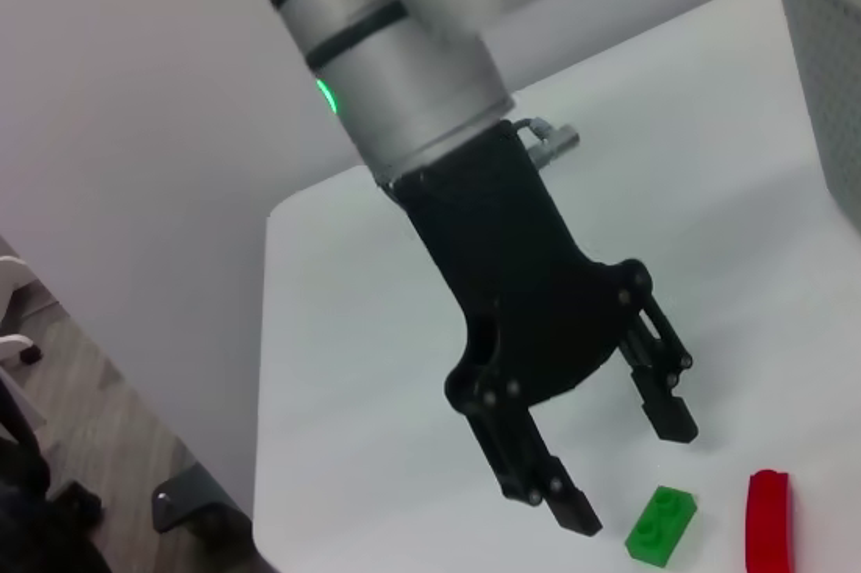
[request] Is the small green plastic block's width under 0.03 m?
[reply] Yes.
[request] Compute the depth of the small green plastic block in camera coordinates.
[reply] That's 0.381 m.
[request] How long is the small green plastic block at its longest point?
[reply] Roughly 0.034 m at its longest.
